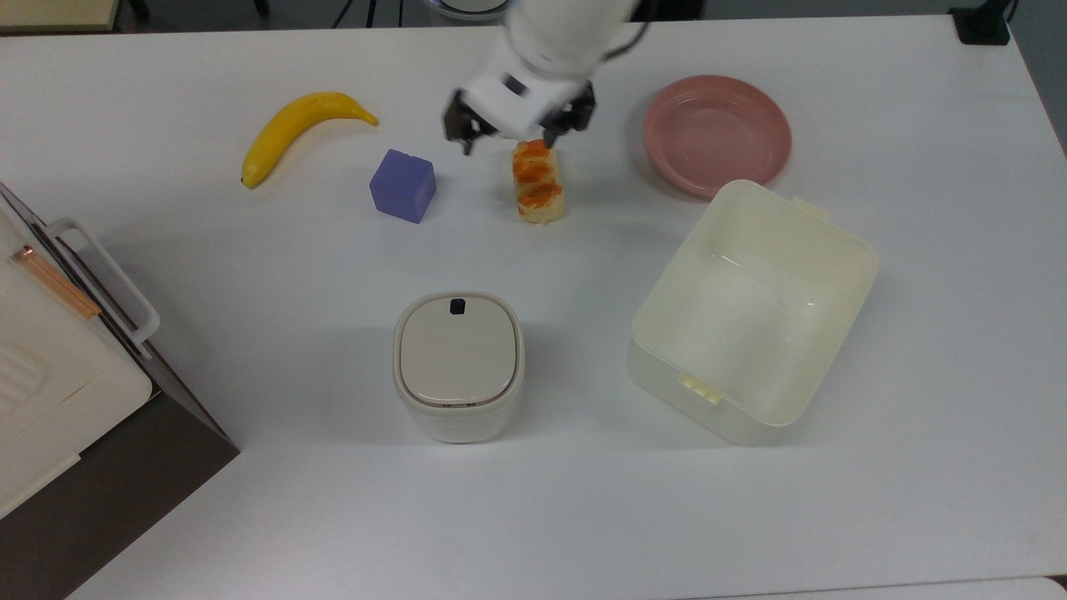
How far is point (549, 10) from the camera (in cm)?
53.8
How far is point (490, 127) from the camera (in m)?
0.740
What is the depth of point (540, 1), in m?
0.540
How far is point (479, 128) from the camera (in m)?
0.747
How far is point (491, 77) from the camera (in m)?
0.608
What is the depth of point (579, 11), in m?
0.528
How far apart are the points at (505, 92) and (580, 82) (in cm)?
6.4
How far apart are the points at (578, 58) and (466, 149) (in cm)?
23.0
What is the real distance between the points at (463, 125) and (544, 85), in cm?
14.2
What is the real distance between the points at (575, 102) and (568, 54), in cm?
16.4
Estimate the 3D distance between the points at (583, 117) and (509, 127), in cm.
17.3
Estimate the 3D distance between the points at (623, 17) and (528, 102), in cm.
10.5
